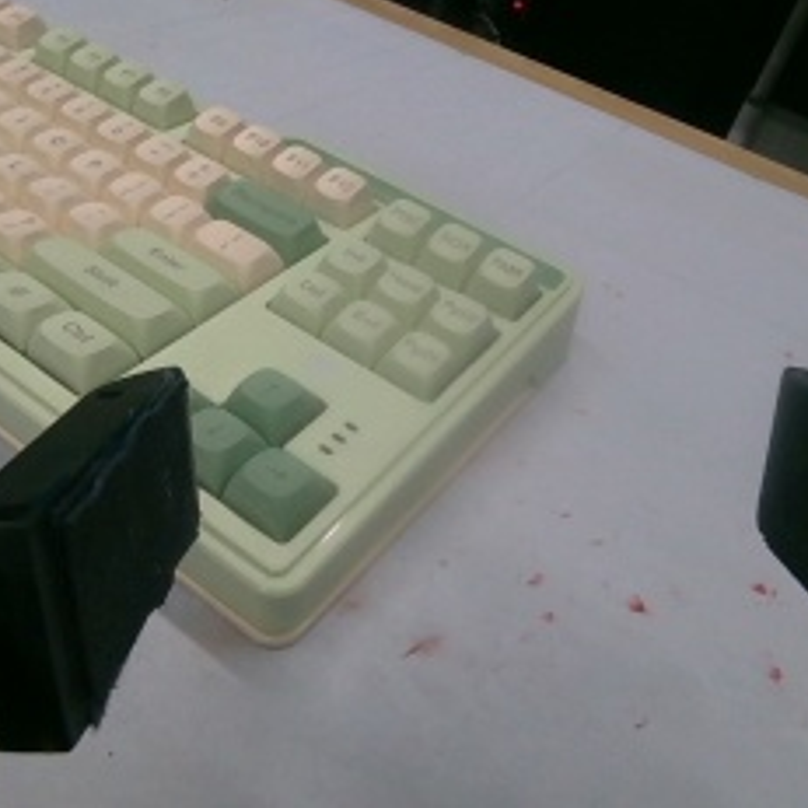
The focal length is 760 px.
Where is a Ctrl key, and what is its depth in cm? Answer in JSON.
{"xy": [78, 348], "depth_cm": 18.7}
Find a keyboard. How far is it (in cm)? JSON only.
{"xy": [68, 225], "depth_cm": 22.6}
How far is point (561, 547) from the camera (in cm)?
20.7
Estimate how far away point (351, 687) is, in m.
0.167
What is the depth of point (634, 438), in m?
0.247
